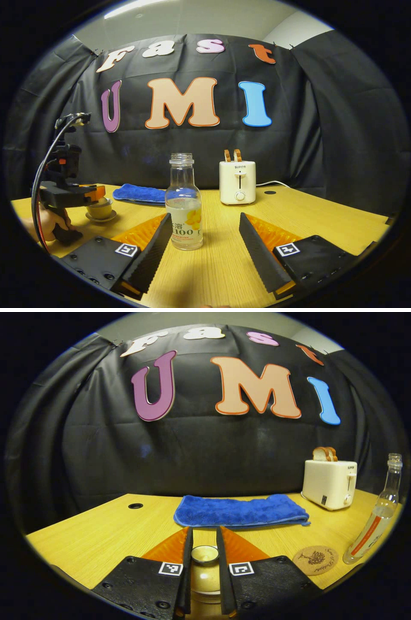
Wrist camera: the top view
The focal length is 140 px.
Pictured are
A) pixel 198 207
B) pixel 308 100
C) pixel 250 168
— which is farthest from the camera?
pixel 308 100

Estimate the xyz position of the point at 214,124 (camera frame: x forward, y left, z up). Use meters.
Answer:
(0.744, -0.054, 0.187)

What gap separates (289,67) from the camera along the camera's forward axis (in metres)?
0.73

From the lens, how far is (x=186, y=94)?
735 millimetres

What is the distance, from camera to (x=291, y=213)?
1.141 feet

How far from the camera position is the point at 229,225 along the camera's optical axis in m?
0.34

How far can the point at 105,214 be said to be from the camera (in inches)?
11.01

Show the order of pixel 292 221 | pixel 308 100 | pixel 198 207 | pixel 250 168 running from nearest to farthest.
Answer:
1. pixel 198 207
2. pixel 292 221
3. pixel 250 168
4. pixel 308 100

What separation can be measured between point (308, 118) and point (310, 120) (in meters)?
0.02

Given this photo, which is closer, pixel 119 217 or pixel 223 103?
pixel 119 217

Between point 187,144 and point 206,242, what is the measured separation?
0.58 meters

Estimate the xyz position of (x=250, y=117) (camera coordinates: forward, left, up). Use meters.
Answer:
(0.739, -0.264, 0.248)

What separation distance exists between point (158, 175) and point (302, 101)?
1.12 metres

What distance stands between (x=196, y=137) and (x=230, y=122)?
0.22 metres

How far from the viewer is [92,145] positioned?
2.390 feet

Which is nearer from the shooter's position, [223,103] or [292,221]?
[292,221]

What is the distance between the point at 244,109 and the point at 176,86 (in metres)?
0.45

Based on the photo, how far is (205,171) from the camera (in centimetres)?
75.3

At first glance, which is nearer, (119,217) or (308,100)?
(119,217)

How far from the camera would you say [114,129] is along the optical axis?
28.04 inches

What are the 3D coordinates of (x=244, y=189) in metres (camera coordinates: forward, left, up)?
(0.490, -0.151, -0.152)

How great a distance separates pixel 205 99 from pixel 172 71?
0.34 metres

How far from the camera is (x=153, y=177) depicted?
74.7cm
